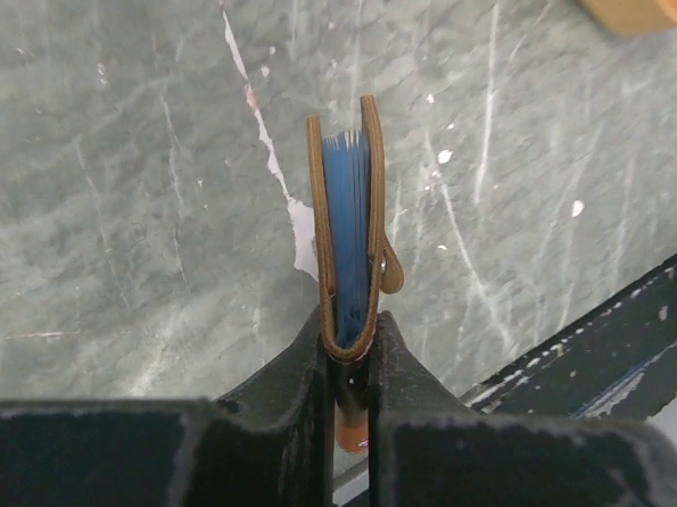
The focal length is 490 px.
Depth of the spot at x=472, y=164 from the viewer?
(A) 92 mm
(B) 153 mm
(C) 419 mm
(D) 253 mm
D
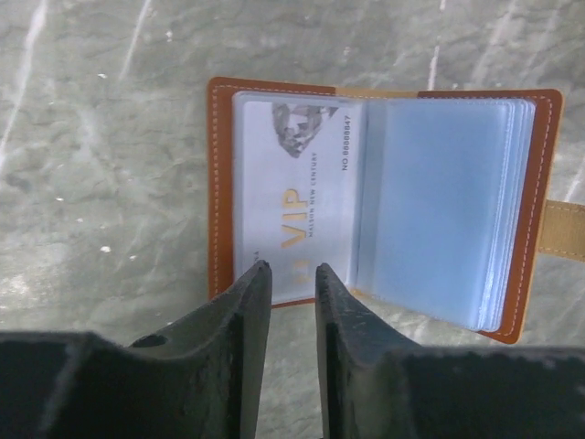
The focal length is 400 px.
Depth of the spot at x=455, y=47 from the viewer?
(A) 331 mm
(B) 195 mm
B
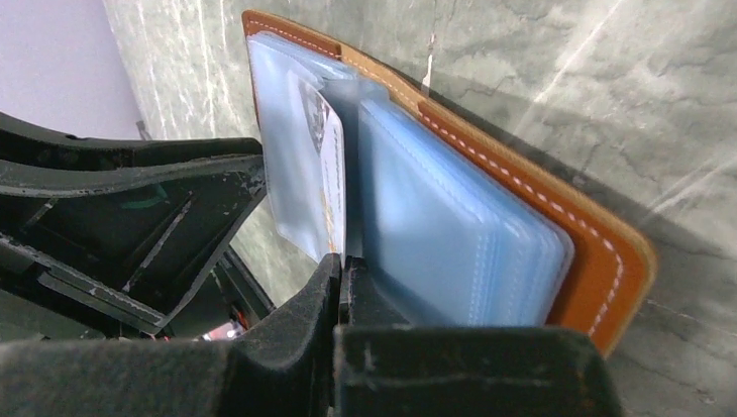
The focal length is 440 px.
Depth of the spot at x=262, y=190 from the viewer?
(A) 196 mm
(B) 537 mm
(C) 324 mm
A
